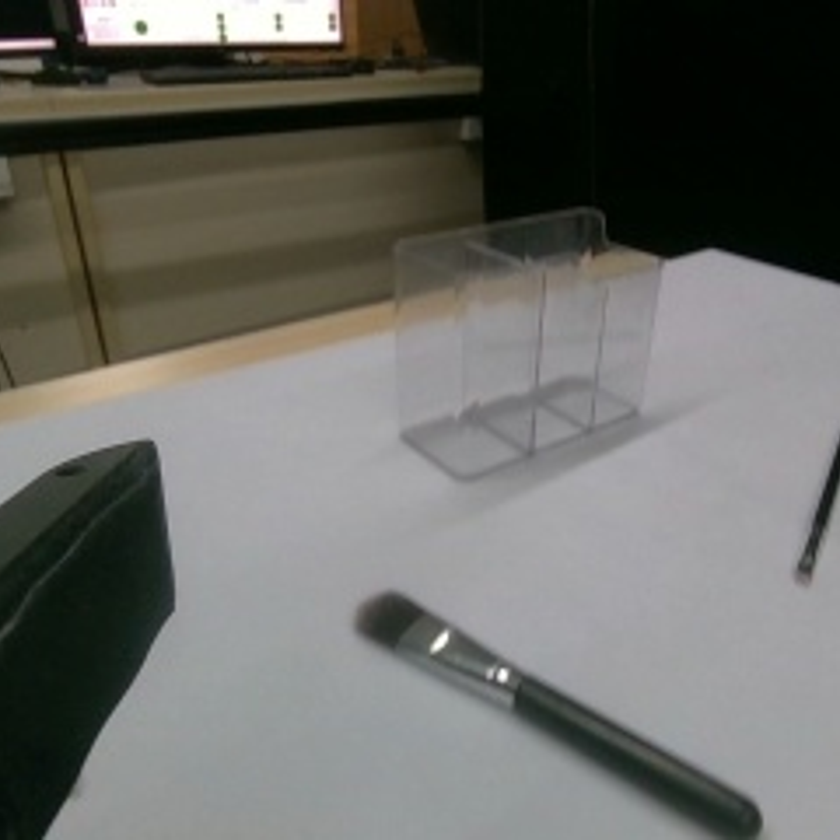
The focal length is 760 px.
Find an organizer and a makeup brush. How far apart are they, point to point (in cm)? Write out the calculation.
Organizer: at (526, 299), depth ~ 33.1 cm
Makeup brush: at (393, 621), depth ~ 27.1 cm
Difference in the image plane ~ 13.5 cm
Depth difference = 33.1 - 27.1 = 6.0 cm
Distance = sqrt(difference in the image plane**2 + depth difference**2) = sqrt(13.5**2 + 6.0**2) = 14.8 cm
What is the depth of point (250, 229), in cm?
157.8
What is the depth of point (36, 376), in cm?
143.3
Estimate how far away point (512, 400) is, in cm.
35.2
